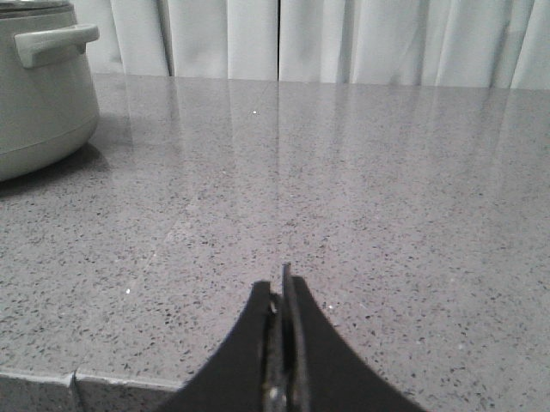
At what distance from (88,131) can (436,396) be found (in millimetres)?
365

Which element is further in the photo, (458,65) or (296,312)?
(458,65)

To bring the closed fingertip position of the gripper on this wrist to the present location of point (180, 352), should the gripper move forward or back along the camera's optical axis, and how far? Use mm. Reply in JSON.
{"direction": "forward", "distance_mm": 89}

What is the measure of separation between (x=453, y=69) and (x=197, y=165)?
0.504 m

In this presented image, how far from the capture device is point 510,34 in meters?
0.666

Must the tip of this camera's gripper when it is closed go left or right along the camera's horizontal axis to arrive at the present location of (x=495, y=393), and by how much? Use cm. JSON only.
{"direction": "right", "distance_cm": 9.5}

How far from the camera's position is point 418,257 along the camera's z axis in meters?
0.277

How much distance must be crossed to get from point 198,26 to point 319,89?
0.236m

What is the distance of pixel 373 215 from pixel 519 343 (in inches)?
5.27

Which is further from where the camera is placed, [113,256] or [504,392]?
[113,256]

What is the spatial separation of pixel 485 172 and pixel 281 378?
362mm

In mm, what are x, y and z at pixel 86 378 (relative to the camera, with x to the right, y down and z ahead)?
(-84, 82, 192)

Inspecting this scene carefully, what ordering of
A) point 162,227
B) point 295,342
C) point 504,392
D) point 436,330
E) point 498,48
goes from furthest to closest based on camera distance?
point 498,48 > point 162,227 > point 436,330 > point 504,392 > point 295,342

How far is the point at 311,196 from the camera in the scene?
0.352 metres

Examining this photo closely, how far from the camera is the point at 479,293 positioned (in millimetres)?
246

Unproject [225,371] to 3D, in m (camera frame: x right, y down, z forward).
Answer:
(-0.008, 0.030, 0.072)

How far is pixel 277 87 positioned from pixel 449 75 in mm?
287

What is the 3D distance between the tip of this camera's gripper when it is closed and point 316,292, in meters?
0.132

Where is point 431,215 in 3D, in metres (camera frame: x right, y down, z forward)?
(0.122, 0.015, 0.324)

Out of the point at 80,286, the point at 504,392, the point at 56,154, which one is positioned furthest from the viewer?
the point at 56,154

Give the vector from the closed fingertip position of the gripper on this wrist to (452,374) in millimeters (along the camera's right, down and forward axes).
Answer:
(79, 50, 79)

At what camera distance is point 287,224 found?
1.021ft

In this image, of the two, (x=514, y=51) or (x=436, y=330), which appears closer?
(x=436, y=330)

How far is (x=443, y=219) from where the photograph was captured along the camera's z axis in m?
0.321

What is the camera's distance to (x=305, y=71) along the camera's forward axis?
0.739 metres

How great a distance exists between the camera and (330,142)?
1.550ft

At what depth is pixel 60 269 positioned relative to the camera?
262mm
